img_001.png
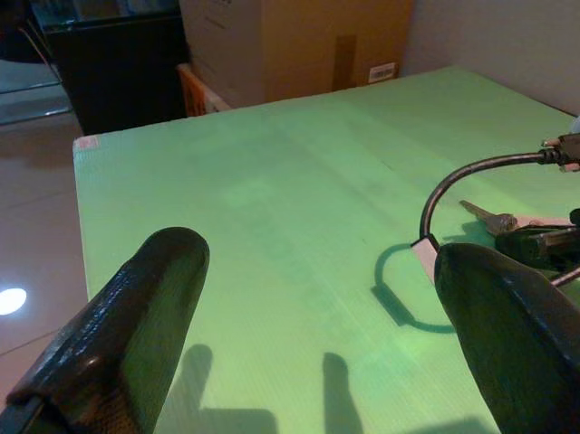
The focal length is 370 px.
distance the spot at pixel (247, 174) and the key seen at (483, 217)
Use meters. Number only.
0.216
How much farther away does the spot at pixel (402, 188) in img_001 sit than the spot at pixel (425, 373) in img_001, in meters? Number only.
0.140
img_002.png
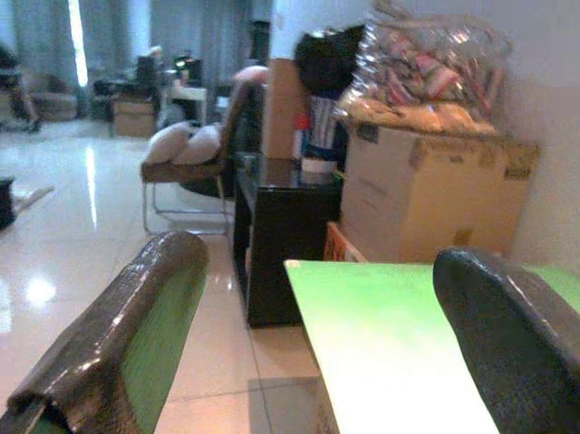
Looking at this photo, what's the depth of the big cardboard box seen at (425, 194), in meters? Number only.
0.764
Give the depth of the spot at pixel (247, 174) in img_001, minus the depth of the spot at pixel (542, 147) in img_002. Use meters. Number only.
-0.468
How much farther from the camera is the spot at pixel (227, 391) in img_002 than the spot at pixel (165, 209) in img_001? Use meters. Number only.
0.690
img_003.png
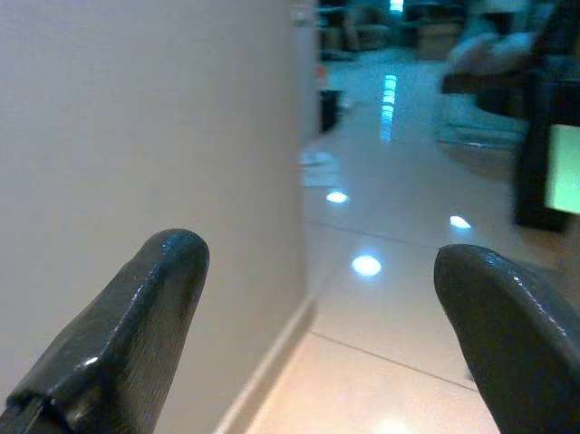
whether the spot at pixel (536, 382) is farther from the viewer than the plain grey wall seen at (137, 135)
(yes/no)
No.
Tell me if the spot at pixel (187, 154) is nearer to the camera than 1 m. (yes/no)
Yes.
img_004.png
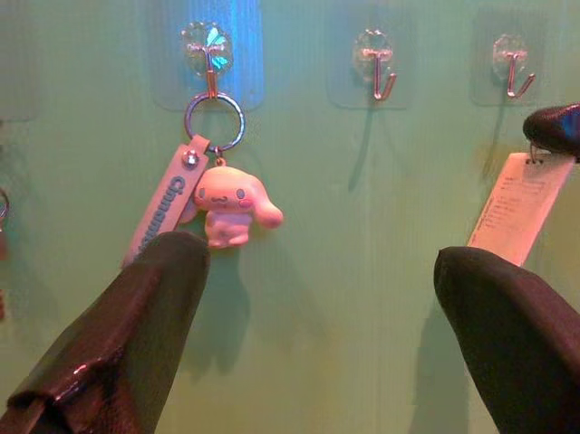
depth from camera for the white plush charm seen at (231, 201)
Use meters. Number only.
0.166
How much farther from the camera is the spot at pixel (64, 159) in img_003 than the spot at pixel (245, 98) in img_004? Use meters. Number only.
0.175
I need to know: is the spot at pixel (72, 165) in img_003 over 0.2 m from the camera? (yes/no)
Yes.
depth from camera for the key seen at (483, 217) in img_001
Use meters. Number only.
0.314
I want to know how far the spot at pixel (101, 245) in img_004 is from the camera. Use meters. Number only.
0.173
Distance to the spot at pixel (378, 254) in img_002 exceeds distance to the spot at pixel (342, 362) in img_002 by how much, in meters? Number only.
0.445
